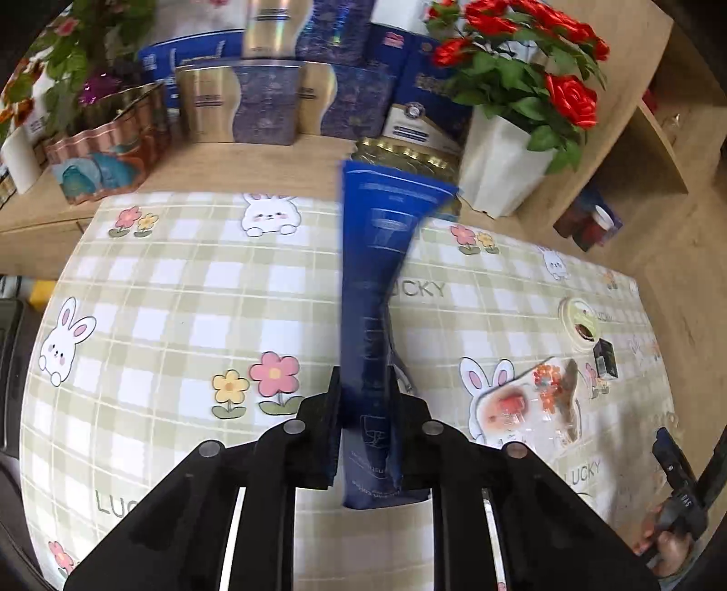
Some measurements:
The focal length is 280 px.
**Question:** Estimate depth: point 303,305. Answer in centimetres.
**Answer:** 25.6 centimetres

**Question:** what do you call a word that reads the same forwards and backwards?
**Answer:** a palindrome

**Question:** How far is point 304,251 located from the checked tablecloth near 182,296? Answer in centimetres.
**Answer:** 13.6 centimetres

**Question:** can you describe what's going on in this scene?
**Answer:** a black gripper is holding a long blue packet over a table with a green and white checked cloth decorated with bunnies and flowers. behind it is a wooden shelf with blue and gold boxes and potted flowers. a few small items sit on the right side of the table, and part of a hand shows near the right edge.

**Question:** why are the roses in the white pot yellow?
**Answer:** they're actually red

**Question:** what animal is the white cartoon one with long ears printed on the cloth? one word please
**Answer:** rabbit

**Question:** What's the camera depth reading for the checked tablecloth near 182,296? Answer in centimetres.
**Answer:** 22.9 centimetres

